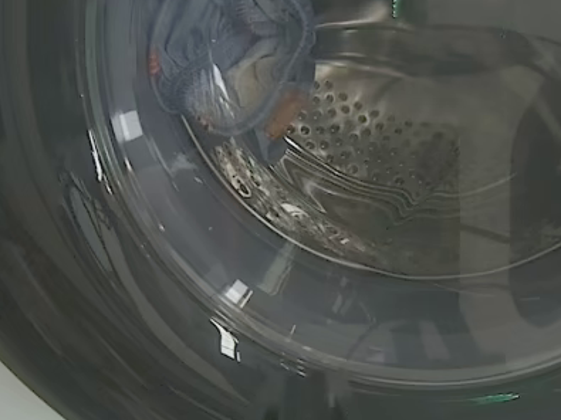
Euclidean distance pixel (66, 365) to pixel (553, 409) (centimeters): 26.8
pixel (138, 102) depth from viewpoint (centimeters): 37.2
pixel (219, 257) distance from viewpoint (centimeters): 39.2
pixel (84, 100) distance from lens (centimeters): 35.0
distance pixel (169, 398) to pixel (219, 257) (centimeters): 8.4
